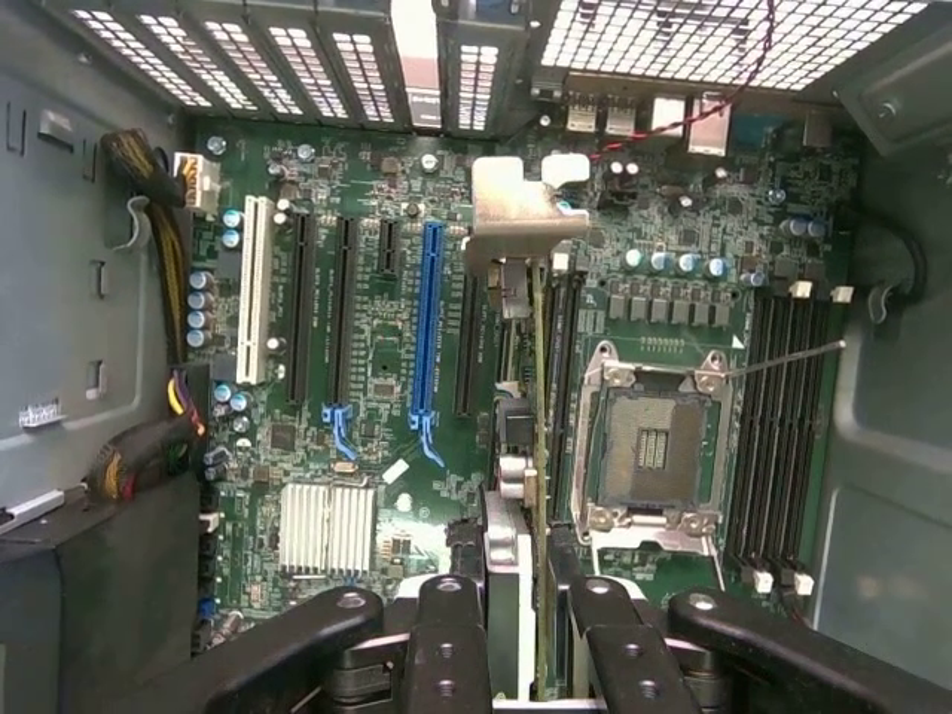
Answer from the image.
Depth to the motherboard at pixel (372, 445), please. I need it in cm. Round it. 29 cm.
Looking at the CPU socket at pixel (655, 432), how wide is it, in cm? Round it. 8 cm.
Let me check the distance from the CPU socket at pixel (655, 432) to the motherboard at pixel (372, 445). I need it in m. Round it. 0.14 m.
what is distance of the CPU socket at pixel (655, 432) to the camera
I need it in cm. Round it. 29 cm.
